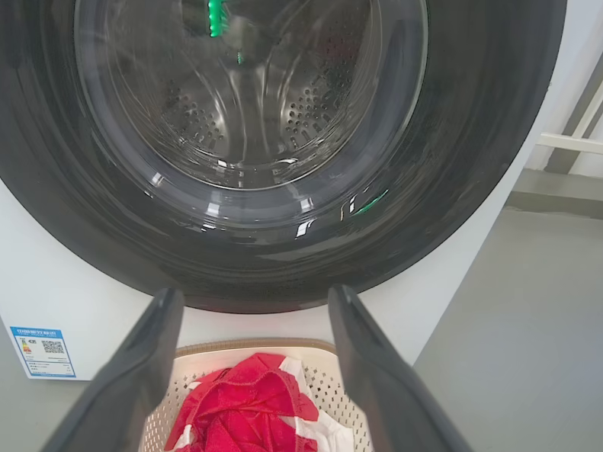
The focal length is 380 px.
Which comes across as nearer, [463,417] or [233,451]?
[233,451]

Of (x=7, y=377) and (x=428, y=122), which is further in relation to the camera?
(x=7, y=377)

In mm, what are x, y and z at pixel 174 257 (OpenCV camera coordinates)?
(-133, 33, 377)

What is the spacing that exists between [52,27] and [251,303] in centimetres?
32.1

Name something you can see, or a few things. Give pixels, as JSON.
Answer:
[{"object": "bare drum", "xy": [246, 116]}]

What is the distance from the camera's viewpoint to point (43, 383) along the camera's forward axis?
52.3 cm

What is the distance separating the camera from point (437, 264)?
47.4 cm

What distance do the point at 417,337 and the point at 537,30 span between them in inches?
15.54

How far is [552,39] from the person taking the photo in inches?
11.83

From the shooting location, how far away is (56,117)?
0.307m

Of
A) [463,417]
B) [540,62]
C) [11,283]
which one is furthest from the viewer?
[463,417]

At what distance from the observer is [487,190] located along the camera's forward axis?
0.369 m

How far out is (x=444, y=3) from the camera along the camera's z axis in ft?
0.973

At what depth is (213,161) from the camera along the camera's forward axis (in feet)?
1.299

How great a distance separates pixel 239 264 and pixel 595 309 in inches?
36.14

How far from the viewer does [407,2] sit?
304 millimetres

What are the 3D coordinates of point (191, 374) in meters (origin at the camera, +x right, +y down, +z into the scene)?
(-0.146, 0.199, 0.477)

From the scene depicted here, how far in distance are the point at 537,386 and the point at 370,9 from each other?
70.3 cm
